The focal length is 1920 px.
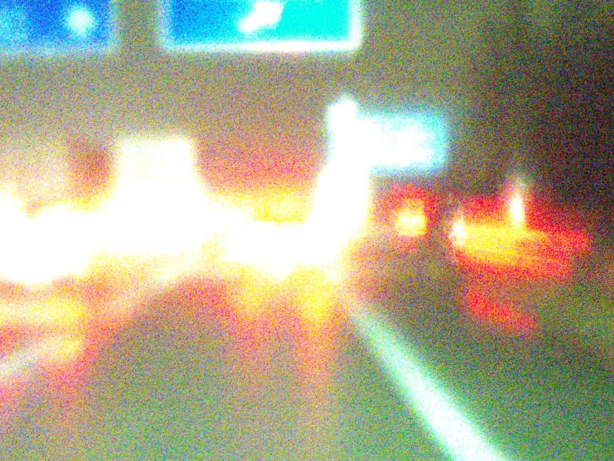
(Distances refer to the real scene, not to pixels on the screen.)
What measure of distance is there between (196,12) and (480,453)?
34593mm

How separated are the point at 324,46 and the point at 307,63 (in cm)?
57

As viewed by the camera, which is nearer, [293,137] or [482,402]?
[482,402]

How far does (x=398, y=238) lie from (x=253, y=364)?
15.2 ft

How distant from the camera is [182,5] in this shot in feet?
151

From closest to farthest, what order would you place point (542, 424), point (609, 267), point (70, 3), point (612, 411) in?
point (542, 424) → point (612, 411) → point (609, 267) → point (70, 3)

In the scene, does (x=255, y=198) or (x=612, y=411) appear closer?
(x=612, y=411)

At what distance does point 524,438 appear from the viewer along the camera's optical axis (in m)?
12.9

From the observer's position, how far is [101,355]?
46.4m

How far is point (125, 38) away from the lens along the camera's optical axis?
45985 mm

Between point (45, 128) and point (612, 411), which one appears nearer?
point (612, 411)

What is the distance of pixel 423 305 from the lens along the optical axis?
46183 millimetres

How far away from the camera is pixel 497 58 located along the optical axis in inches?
1812

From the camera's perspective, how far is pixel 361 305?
152 feet

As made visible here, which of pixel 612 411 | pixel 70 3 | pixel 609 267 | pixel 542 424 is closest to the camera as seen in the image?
pixel 542 424

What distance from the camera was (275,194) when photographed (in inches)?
1823

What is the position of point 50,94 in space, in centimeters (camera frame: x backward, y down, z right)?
(-4607, -323, -615)

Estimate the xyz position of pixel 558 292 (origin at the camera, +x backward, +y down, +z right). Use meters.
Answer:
(-30.15, 0.96, 3.94)

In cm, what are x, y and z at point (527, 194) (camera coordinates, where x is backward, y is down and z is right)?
(-4648, -87, 533)

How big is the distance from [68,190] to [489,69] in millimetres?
10524

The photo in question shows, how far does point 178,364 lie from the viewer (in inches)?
1826

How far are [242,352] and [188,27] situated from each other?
310 inches

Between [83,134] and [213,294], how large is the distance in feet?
16.2
